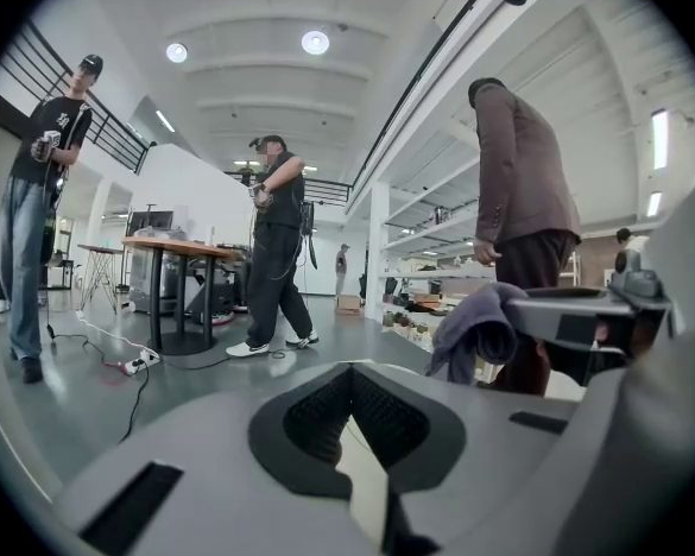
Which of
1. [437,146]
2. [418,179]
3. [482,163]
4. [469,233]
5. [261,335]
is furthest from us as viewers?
[418,179]

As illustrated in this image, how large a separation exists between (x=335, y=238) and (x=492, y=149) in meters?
5.739

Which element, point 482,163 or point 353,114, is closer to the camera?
point 482,163

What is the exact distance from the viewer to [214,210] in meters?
2.963

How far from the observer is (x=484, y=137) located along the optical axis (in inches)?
15.12

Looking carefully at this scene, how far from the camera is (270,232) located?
3.800 feet

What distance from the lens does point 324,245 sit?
587.5 cm

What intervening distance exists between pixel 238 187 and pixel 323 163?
4.613 metres

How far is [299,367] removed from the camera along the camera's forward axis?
3.660ft

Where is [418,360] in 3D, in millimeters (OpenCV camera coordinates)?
(579, 675, 1334)

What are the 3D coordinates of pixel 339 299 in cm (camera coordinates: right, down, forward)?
(-14.5, 38.6, 311.4)

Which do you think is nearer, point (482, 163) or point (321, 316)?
point (482, 163)

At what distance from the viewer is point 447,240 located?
1955mm

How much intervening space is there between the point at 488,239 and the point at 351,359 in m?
1.230

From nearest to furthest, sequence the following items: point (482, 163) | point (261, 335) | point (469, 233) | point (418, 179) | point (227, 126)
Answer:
point (482, 163) < point (261, 335) < point (469, 233) < point (418, 179) < point (227, 126)

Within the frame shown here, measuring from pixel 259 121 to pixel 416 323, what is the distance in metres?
7.191

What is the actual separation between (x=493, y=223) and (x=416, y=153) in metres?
2.573

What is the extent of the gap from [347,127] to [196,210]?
16.645ft

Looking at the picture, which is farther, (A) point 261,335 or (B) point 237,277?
(B) point 237,277

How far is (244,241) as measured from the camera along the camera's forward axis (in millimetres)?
3154

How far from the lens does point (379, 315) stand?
110.74 inches

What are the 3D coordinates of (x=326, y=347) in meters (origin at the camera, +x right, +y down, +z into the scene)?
(-0.190, 0.621, 1.535)

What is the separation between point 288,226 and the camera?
1.202 meters
